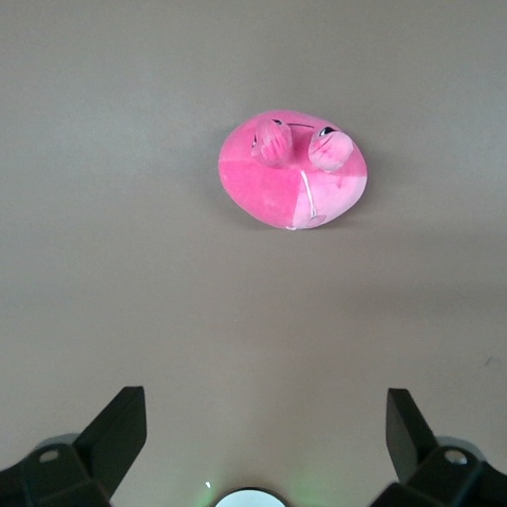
In this image, the depth of the pink toy at (292, 169) is roughly 46.5 cm.
The breadth of the pink toy at (292, 169) is about 16.1 cm.
